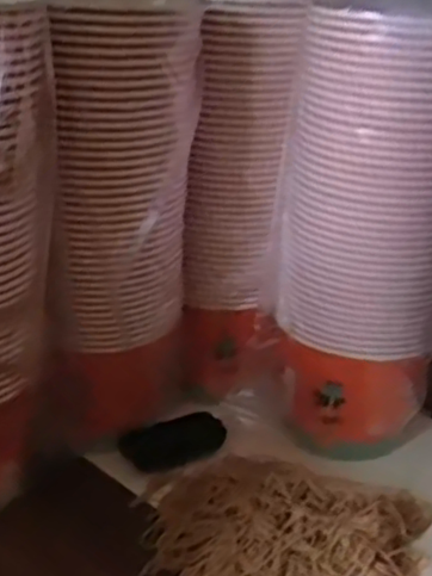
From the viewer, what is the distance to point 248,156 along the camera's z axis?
783 millimetres

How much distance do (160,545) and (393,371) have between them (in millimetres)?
294

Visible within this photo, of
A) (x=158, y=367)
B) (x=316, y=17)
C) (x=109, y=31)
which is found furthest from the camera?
(x=158, y=367)

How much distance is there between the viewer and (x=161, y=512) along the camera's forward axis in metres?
0.708

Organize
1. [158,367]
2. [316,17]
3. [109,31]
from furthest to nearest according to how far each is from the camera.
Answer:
[158,367] → [316,17] → [109,31]

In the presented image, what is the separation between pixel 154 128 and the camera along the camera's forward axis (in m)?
0.676

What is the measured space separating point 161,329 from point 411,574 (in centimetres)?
32.3

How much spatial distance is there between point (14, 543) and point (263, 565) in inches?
8.70

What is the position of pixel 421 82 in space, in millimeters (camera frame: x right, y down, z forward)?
(176, -174, 708)

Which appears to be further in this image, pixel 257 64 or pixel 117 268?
pixel 257 64

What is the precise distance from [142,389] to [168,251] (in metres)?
0.168

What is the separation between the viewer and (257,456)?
852 mm

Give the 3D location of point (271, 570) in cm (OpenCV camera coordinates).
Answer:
(4.9, 24.5, 65.3)

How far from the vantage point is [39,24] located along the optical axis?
547 millimetres

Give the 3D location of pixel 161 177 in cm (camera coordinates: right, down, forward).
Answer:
(-4.9, -9.7, 69.4)

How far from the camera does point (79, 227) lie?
666 mm

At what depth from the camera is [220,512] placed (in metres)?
0.663

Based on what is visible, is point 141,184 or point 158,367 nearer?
point 141,184

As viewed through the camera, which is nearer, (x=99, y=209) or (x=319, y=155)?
(x=99, y=209)

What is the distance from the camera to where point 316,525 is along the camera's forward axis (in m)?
0.675

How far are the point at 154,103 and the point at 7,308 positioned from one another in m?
0.212

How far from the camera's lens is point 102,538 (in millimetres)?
715

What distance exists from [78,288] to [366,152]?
293mm
